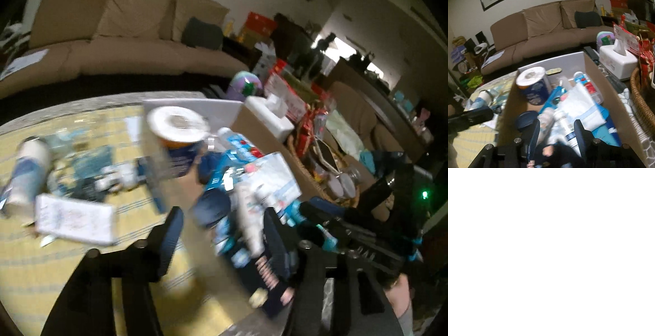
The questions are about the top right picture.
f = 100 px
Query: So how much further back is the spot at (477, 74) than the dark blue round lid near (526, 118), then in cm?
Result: 95.7 cm
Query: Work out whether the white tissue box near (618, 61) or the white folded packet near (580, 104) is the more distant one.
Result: the white tissue box
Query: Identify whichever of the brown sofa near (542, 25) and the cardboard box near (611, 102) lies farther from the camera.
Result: the brown sofa
